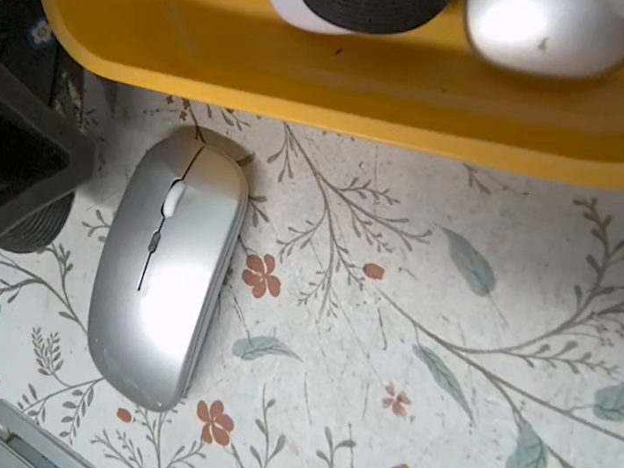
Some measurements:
**Question:** If arms enter from the left and right edges of the photo and the nearer arm always does the grasp, should the right arm take the grey mouse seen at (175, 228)? Return JSON.
**Answer:** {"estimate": "no"}

**Question:** With the gripper at the image centre, which of its sides is more likely to bump the grey mouse, left or right? Return JSON.
**Answer:** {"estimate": "left"}

